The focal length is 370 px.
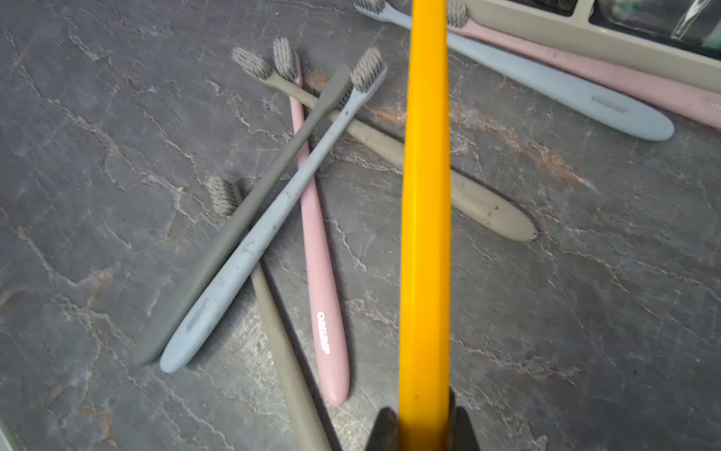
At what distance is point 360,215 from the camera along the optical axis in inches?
7.83

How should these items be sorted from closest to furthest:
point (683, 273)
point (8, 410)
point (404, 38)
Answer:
1. point (683, 273)
2. point (404, 38)
3. point (8, 410)

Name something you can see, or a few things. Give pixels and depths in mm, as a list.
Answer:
- yellow toothbrush (425,177): 84 mm
- loose pastel brushes (324,256): 194 mm
- toothbrush holder (694,77): 151 mm

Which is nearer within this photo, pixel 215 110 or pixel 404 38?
pixel 404 38

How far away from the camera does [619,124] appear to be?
0.164 m

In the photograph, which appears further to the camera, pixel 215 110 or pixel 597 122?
pixel 215 110

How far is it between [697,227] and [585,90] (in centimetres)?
8.1

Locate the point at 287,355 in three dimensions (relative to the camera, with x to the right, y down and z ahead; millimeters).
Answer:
(-35, 60, 190)

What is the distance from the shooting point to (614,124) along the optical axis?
0.544 ft

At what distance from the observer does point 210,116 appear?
0.780 feet

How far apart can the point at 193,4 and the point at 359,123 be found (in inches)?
5.88

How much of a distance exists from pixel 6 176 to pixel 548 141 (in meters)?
0.334

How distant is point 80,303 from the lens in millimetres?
238

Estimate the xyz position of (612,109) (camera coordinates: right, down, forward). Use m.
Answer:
(0.125, -0.054, 0.164)

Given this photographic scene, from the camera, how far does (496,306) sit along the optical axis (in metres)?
0.169

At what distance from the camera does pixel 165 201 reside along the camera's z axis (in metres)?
0.235

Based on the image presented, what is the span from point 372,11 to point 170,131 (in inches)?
5.51

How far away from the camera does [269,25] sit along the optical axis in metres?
0.239
